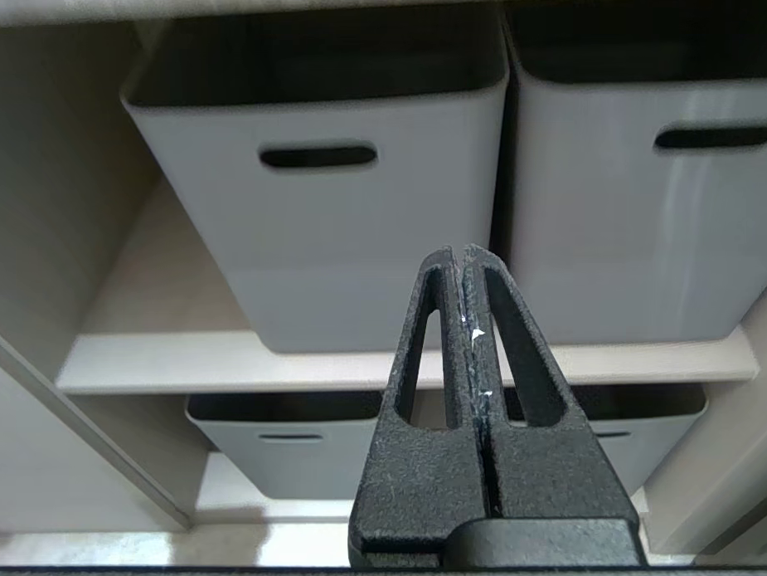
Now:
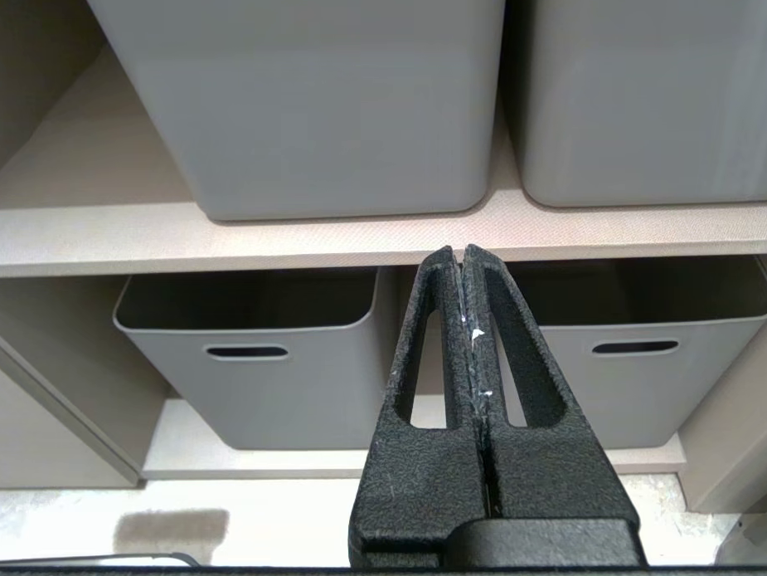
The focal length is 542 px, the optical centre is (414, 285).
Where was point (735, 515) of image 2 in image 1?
[691, 556]
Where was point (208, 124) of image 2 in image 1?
[276, 302]
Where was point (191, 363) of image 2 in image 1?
[245, 445]
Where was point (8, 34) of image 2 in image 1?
[101, 186]
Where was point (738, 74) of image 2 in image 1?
[656, 275]
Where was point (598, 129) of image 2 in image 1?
[559, 303]
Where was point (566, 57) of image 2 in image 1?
[534, 267]
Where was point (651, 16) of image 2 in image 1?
[591, 249]
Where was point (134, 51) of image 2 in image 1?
[231, 266]
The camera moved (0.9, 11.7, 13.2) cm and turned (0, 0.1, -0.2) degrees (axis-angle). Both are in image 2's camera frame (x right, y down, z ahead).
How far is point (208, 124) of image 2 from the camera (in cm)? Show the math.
Match in image 1: (276, 302)
Lens distortion: small
With the camera's turn undone = (276, 302) rotated by (0, -0.1, 0.2) degrees = (275, 302)
Disparity in y = 302 - 124 = 178 px
Pixels from centre = 302 - 285 = 17 px
Depth = (focal length · move down - pixels from centre · move ahead) / disparity = (542 · 11.7 - 17 · 13.2) / 178 = (6341.4 - 224.4) / 178 = 6117 / 178 = 34.4 cm
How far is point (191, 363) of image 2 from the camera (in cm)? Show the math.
Match in image 1: (245, 445)
Lens distortion: small
With the camera's turn undone = (245, 445) rotated by (0, -0.1, 0.2) degrees = (243, 444)
Disparity in y = 444 - 363 = 81 px
Pixels from centre = 444 - 285 = 159 px
Depth = (focal length · move down - pixels from centre · move ahead) / disparity = (542 · 11.7 - 159 · 13.2) / 81 = (6341.4 - 2098.8) / 81 = 4242.6 / 81 = 52.4 cm
